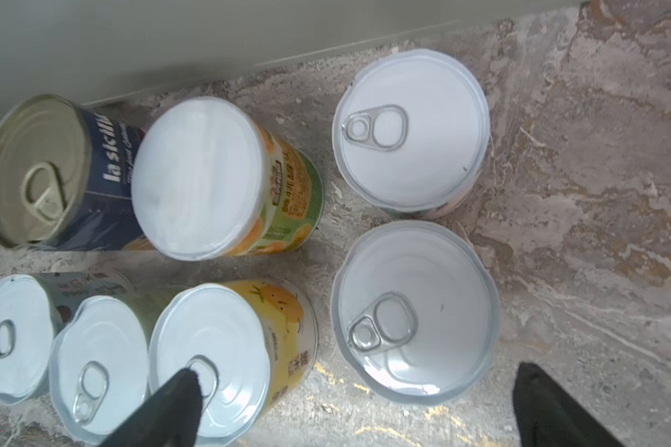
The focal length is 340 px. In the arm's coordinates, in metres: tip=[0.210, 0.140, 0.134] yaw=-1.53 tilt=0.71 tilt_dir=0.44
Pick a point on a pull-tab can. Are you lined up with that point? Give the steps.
Pull-tab can: pixel (28, 305)
Going straight down, the gripper lands at: (392, 336)
Gap right in the picture ≈ -0.235 m
Gap up in the picture ≈ 0.006 m
Picture right, in the arm's axes = (cos(yaw), sin(yaw)) = (cos(-1.53), sin(-1.53)) = (0.041, -0.999)
Picture up, in the arm's axes = (-sin(yaw), cos(yaw)) = (0.999, 0.041)
Move = gap right · picture right + gap up · picture up = -0.235 · (0.041, -0.999) + 0.006 · (0.999, 0.041) = (-0.004, 0.235) m
Target = tip + move = (0.210, 0.140) + (-0.004, 0.235) = (0.206, 0.375) m
Length of the move = √((-0.004)² + 0.235²) = 0.235 m
Lined up (within 0.02 m)? 0.235 ≥ 0.02, so no
